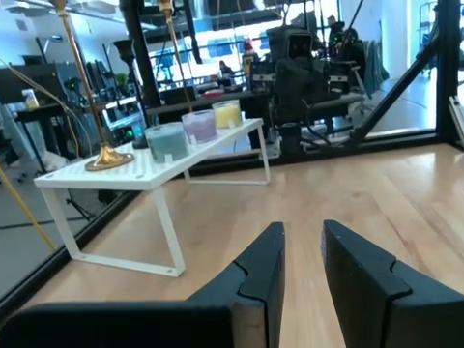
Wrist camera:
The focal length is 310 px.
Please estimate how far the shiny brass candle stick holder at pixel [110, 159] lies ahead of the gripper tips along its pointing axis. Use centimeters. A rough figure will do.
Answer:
About 32 centimeters
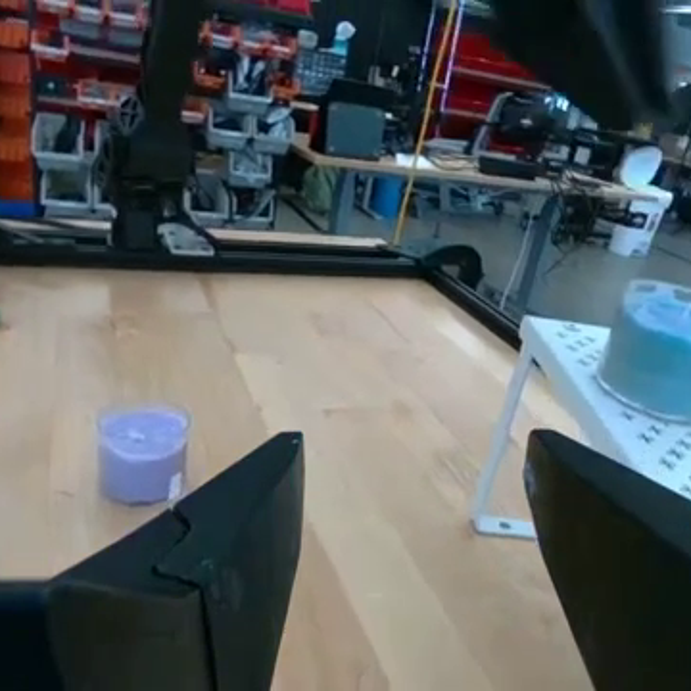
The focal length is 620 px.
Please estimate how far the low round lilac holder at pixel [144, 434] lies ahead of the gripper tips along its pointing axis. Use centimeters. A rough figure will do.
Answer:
About 22 centimeters
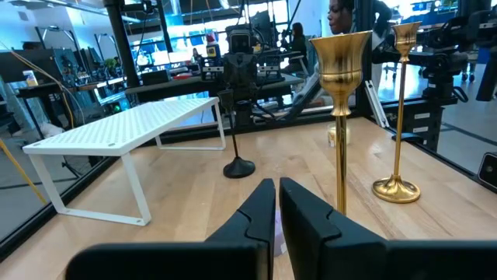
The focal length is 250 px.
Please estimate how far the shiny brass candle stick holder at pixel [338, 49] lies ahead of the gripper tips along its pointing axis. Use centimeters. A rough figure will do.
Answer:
About 4 centimeters
